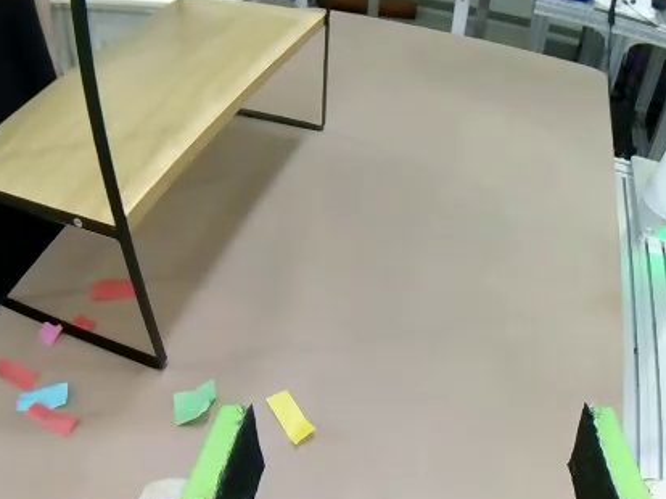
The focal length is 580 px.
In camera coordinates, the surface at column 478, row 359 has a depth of 501 millimeters.
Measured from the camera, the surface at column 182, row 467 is 419 millimeters away.
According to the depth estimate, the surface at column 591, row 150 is 758 millimeters from the camera.
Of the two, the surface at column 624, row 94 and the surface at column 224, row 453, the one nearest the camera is the surface at column 224, row 453.
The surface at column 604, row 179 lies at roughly 710 millimeters from the camera.
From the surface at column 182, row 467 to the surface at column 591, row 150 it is 662 millimeters.
